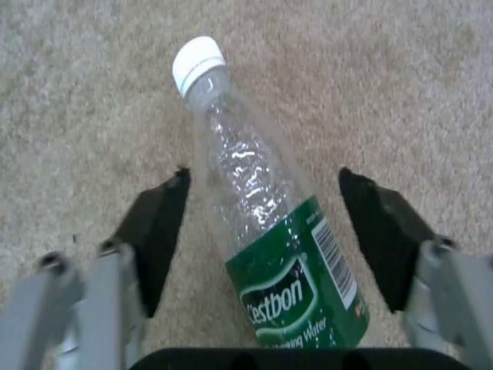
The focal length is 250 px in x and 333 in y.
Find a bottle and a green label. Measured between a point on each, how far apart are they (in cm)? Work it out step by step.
Bottle: at (300, 296), depth ~ 11.3 cm
Green label: at (293, 279), depth ~ 11.4 cm
Offset across the image ~ 0.6 cm
Depth offset = 11.4 - 11.3 = 0.1 cm
Distance = sqrt(offset across the image**2 + depth offset**2) = sqrt(0.6**2 + 0.1**2) = 0.6 cm
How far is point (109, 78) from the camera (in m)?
0.182
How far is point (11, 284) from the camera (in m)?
0.166
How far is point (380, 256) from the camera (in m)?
0.097
